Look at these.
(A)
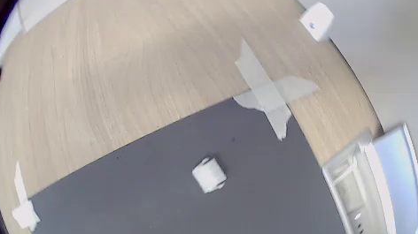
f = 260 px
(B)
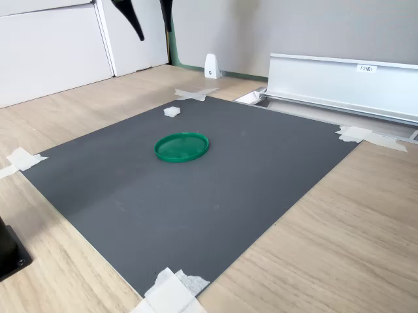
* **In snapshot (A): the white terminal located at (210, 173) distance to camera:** 9.4 in
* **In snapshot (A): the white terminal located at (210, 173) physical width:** 1.1 in
